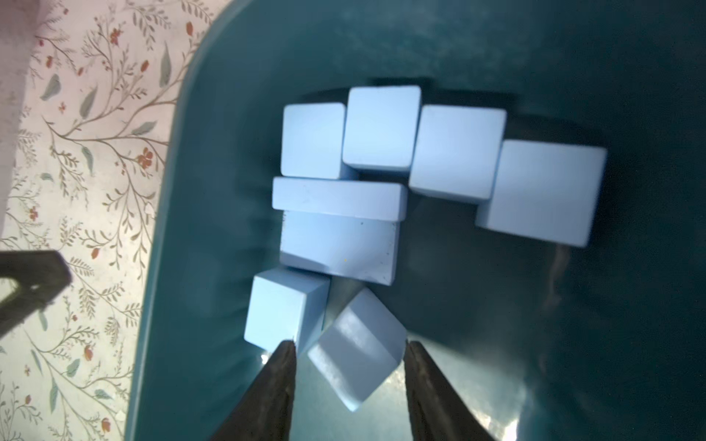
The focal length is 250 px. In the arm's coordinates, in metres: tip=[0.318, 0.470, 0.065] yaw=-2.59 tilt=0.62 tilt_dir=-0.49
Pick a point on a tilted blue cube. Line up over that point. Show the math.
Tilted blue cube: pixel (359, 366)
Spot straight below the gripper: (357, 349)
Error right in the image ≈ 0.000 m
Error up in the image ≈ -0.006 m
Image right, in the arm's axes = (cos(yaw), sin(yaw)) = (cos(-2.59), sin(-2.59)) = (-0.852, -0.524)
Image up, in the arm's axes = (-sin(yaw), cos(yaw)) = (0.524, -0.852)
Move = error right × image right + error up × image up = 0.000 × (-0.852, -0.524) + (-0.006) × (0.524, -0.852) = (-0.003, 0.005) m
New position = tip + move = (0.318, 0.470) + (-0.003, 0.005) = (0.315, 0.475) m
Distance to move = √((-0.003)² + 0.005²) = 0.006 m
Lined up already (within 0.02 m)? 0.006 < 0.02, so yes
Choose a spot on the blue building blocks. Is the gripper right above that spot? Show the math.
Blue building blocks: pixel (382, 130)
Spot straight below the gripper: (357, 349)
Error right in the image ≈ 0.011 m
Error up in the image ≈ 0.083 m
Image right, in the arm's axes = (cos(yaw), sin(yaw)) = (cos(-2.59), sin(-2.59)) = (-0.852, -0.524)
Image up, in the arm's axes = (-sin(yaw), cos(yaw)) = (0.524, -0.852)
Move = error right × image right + error up × image up = 0.011 × (-0.852, -0.524) + 0.083 × (0.524, -0.852) = (0.034, -0.076) m
New position = tip + move = (0.318, 0.470) + (0.034, -0.076) = (0.352, 0.394) m
Distance to move = √(0.034² + (-0.076)²) = 0.083 m
Lined up (within 0.02 m)? 0.083 ≥ 0.02, so no
